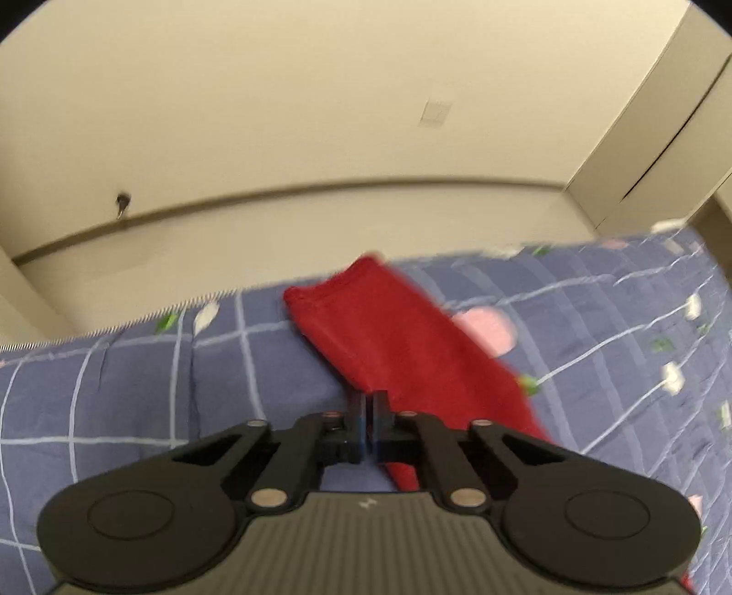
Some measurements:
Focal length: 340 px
sensor-to-switch plate at x=436, y=112 distance: 89.8 cm.
farther from lens, the spot at pixel x=455, y=457 or the spot at pixel x=276, y=162: The spot at pixel x=276, y=162.
the spot at pixel x=363, y=378 camera range: 16.9 cm.
the spot at pixel x=290, y=243 depth: 92.1 cm.
the spot at pixel x=627, y=379 camera range: 23.8 cm.
the spot at pixel x=197, y=263 depth from viewpoint: 82.7 cm.
